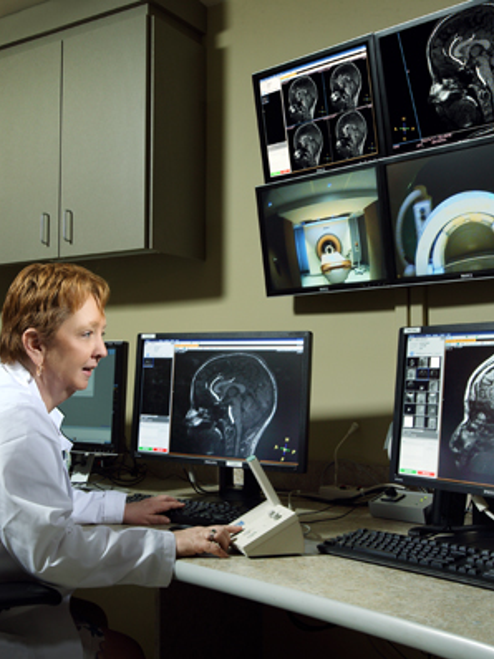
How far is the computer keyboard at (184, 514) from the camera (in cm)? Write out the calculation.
Opposite edges: (126, 497), (253, 508)
Physical size ≈ 30.4 cm
Size in pixels = √((253 − 126)² + (508 − 497)²) = 127 px
Focal length ≈ 680 px
Distance = focal length × physical size / size in pixels = 680 × 30.4 / 127 = 162.8 cm
